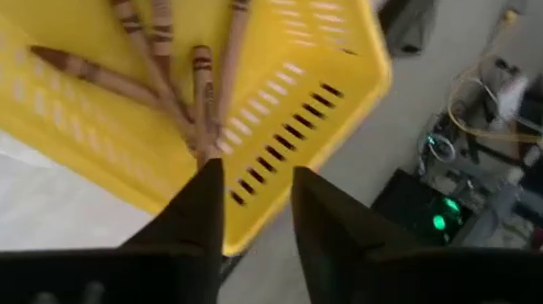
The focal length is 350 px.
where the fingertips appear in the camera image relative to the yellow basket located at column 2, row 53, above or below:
below
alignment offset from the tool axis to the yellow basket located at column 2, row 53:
left by 8 centimetres, up by 4 centimetres
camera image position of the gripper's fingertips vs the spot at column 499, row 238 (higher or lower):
higher
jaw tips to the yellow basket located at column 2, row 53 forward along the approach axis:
2 centimetres
